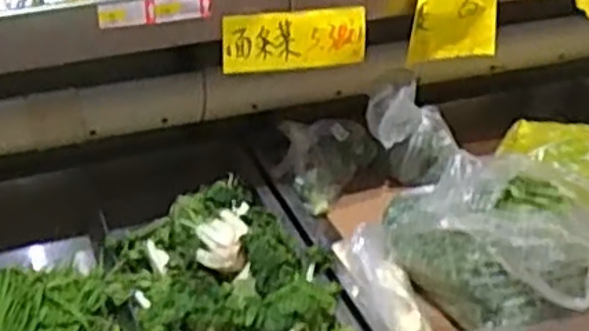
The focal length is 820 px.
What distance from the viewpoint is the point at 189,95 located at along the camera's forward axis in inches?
61.35

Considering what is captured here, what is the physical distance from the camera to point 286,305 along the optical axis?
1174 millimetres

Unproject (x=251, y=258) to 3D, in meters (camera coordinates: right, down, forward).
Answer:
(-0.066, 0.144, 1.259)

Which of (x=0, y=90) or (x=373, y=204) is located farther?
(x=373, y=204)

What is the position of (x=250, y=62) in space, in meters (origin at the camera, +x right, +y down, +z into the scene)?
(-0.072, -0.167, 1.328)

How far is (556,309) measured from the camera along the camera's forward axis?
1.288 m

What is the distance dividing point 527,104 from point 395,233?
0.637m

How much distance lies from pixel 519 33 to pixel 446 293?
650 mm

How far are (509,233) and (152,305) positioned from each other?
56.3 cm

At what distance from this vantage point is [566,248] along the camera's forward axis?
4.151 feet

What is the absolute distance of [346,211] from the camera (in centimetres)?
158.2

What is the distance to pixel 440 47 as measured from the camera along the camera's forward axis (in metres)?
1.446

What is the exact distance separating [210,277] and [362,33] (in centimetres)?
48.2

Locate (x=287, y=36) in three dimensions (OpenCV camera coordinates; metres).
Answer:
(-0.012, -0.211, 1.334)

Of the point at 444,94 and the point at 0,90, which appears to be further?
the point at 444,94

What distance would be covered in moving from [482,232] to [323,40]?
1.326ft

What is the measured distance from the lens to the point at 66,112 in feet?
4.878

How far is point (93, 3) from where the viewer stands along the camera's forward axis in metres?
1.238

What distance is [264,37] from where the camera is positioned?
132.4 centimetres

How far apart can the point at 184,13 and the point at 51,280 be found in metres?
0.479
